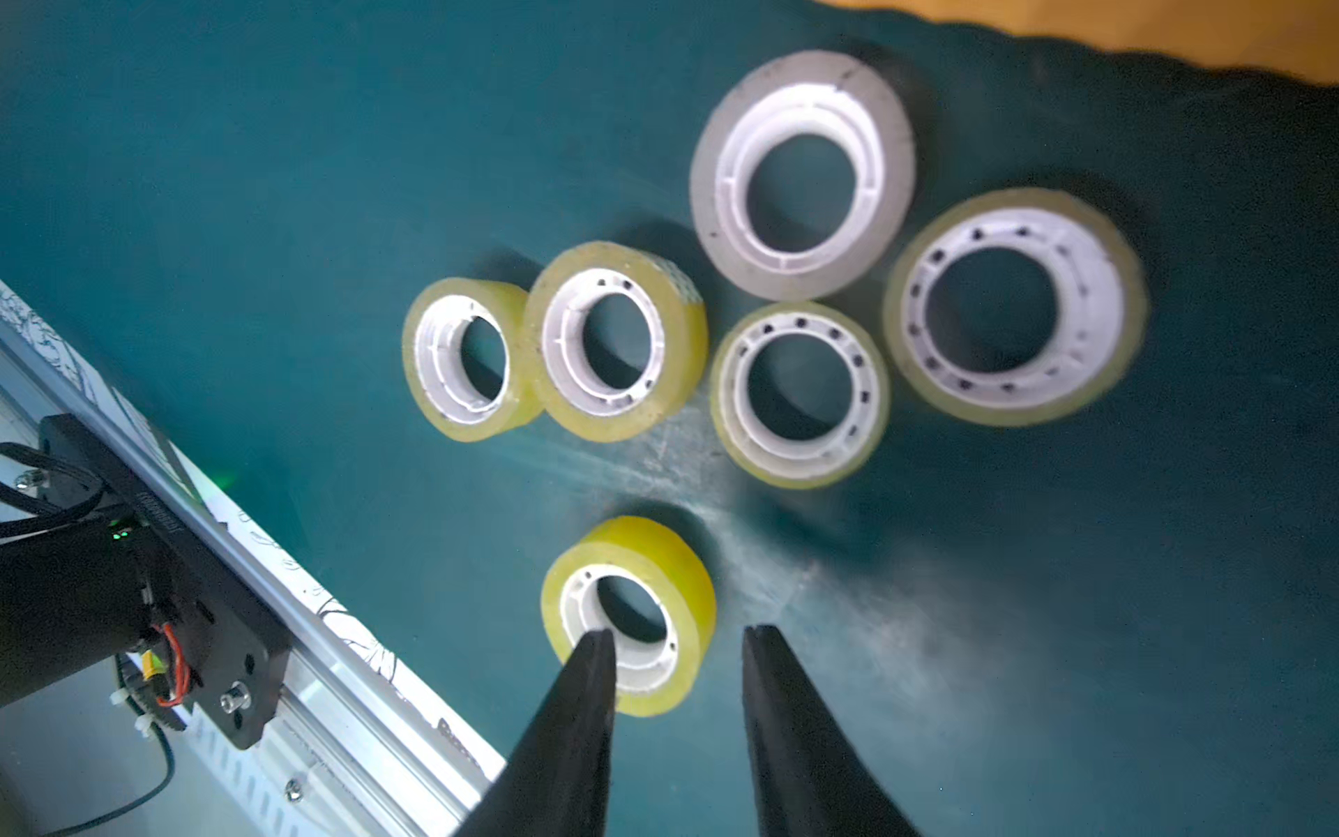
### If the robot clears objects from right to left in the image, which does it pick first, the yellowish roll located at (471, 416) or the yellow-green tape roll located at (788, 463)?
the yellow-green tape roll

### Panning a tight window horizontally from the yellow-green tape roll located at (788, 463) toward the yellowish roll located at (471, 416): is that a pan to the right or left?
left

